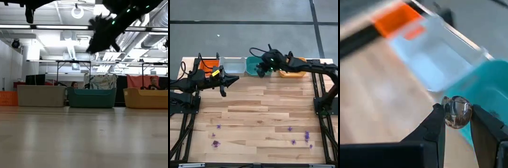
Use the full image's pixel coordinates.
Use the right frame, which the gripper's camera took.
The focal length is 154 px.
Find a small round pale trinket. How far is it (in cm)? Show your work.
Location: (457, 112)
Edge pixels: (456, 95), (459, 128)
Apparent span = √((459 - 456)² + (128 - 95)²) = 33 px
Physical span ≈ 2.2 cm
Distance = focal length × physical span / apparent span = 154 × 2.2 / 33 = 10.3 cm
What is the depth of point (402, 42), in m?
0.372
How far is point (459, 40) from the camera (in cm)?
36.1
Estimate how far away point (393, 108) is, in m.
0.347
